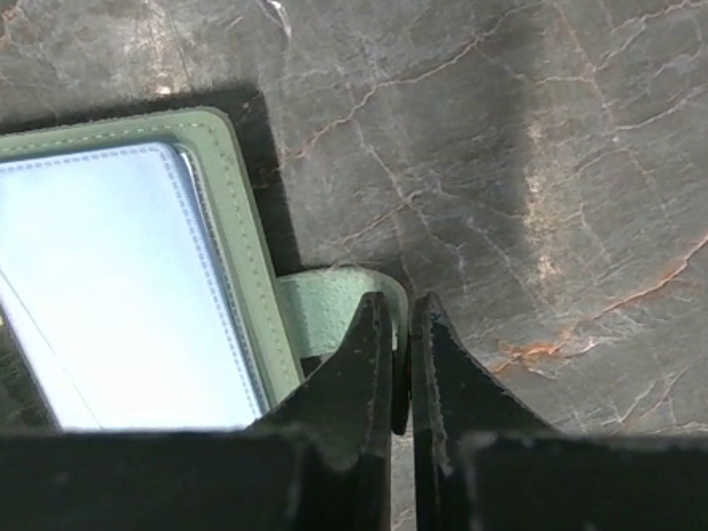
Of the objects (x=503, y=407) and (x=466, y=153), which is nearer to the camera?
(x=503, y=407)

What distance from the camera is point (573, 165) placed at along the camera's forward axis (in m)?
0.14

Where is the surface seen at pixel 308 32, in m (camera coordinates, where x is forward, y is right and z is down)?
(0.136, -0.009, -0.046)

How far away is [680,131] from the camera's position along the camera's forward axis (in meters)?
0.14

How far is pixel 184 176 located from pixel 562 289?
0.283 feet

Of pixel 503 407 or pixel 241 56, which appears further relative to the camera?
pixel 241 56

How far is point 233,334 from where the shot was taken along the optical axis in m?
0.16

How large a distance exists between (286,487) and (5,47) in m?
0.14

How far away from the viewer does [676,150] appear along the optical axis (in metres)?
0.14

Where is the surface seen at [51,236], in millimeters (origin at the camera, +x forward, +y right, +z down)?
(156, -65, -6)

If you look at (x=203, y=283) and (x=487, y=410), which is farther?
(x=203, y=283)

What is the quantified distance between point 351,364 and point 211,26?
0.250ft

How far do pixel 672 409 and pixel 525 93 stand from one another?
89mm

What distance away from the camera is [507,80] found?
0.14 meters

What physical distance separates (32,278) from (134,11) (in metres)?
0.07

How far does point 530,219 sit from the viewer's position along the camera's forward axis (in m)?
0.15

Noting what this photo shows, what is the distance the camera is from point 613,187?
0.14m

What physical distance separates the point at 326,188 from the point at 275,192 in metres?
0.01

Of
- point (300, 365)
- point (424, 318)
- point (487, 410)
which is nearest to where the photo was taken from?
point (487, 410)

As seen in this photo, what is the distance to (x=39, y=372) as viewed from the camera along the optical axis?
6.86 inches

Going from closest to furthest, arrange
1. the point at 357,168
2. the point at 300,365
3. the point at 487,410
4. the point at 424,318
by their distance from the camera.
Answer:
the point at 487,410 < the point at 424,318 < the point at 357,168 < the point at 300,365

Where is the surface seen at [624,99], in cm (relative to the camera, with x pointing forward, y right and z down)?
(13.4, 5.5, -3.4)

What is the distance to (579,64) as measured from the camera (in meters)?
0.13
